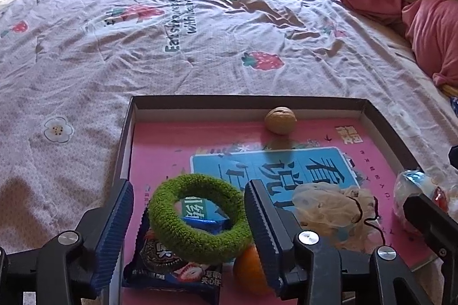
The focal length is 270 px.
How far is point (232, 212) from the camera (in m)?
0.184
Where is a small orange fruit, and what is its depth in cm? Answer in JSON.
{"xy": [248, 273], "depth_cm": 15.2}
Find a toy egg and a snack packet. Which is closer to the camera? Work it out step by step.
Toy egg: pixel (280, 120), depth ≈ 28.2 cm
Snack packet: pixel (155, 267), depth ≈ 15.4 cm
Compare the depths: 15.4 < 28.2
Answer: snack packet
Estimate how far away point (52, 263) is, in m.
0.061
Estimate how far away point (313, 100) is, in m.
0.311
